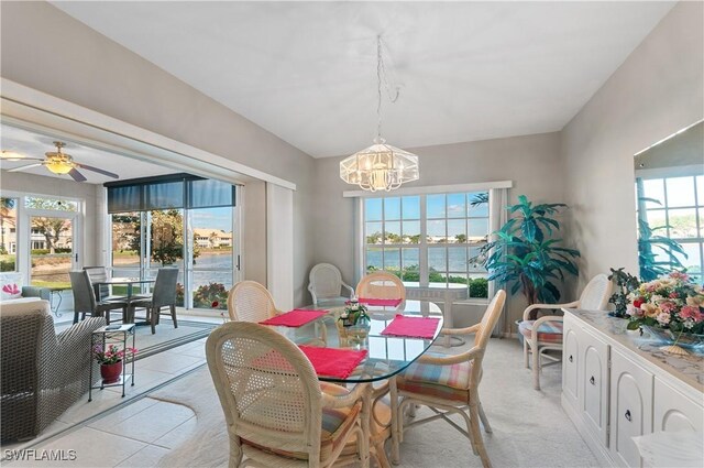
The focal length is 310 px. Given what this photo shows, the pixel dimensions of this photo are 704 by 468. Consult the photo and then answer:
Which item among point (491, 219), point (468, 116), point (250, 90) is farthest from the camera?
point (491, 219)

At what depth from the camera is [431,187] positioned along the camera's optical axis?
14.9 ft

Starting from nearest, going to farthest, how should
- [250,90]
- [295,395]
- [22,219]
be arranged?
[295,395] < [250,90] < [22,219]

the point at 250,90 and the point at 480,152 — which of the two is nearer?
the point at 250,90

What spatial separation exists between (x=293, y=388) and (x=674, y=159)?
2.55 meters

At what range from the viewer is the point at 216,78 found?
2.67 m

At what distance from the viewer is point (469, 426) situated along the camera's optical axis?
5.80 ft

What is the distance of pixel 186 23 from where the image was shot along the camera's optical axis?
200cm

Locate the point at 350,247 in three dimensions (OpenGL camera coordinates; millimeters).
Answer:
(-26, -208, -4973)

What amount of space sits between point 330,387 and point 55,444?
1838 mm

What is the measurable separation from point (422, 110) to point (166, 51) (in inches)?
93.8

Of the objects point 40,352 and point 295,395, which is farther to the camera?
point 40,352

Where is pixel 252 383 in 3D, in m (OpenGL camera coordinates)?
(-0.40, -0.60, -1.26)

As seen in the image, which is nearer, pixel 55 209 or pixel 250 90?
pixel 250 90

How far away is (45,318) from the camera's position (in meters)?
2.13

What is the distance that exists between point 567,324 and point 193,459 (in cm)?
269

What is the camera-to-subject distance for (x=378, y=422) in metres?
1.66

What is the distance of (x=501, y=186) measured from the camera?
13.8 ft

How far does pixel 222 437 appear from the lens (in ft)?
6.79

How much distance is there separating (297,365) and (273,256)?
2921 mm

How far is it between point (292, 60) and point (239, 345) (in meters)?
2.12

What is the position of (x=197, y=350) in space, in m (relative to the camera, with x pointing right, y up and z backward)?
(-1.88, -1.42, -3.83)

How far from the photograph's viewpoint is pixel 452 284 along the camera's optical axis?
4430mm
